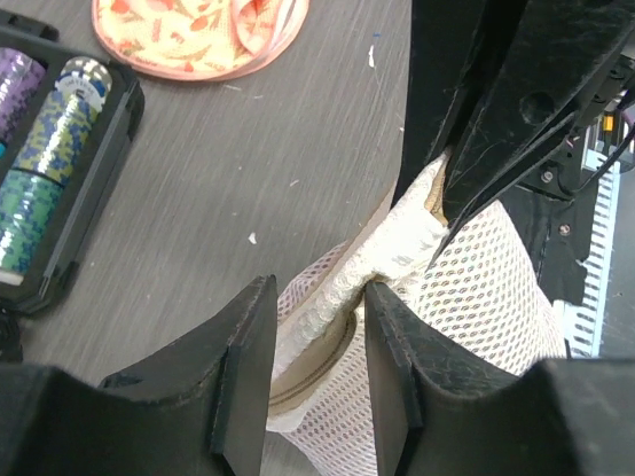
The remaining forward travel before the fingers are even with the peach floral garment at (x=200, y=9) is 14.5 inches.
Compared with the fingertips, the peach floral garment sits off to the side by 4.5 inches left.
